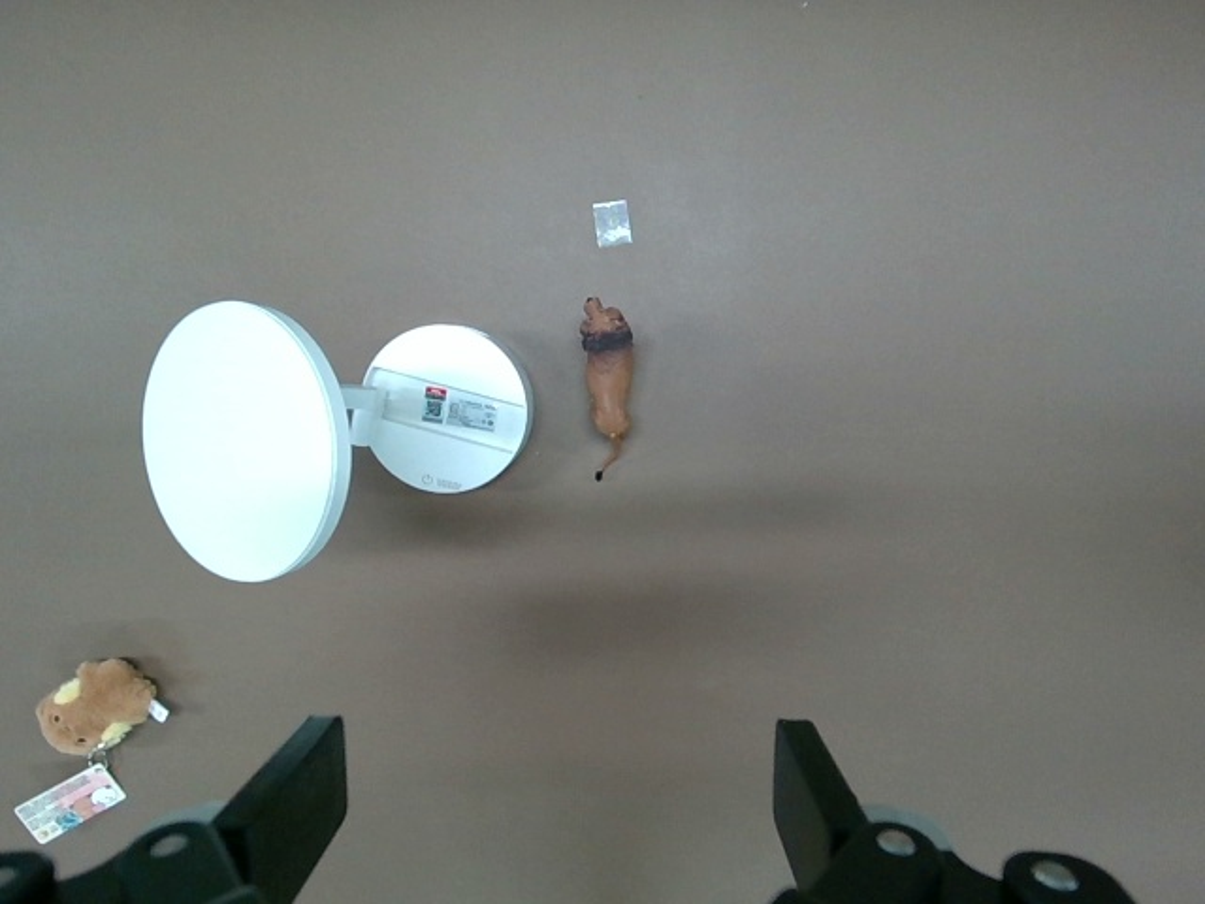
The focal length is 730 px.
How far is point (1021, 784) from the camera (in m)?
0.566
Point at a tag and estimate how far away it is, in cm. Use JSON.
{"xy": [72, 803], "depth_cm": 58.7}
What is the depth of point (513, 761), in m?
0.577
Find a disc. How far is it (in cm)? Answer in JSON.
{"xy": [450, 407], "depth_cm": 51.0}
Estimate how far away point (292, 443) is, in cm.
28.7
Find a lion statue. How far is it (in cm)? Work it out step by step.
Location: (609, 377)
Edge pixels: (586, 389), (630, 385)
Apparent size = √((630 - 586)² + (389 - 385)²) = 44 px
Physical size ≈ 3.0 cm
Depth = focal length × physical size / apparent size = 730 × 3.0 / 44 = 49.8 cm
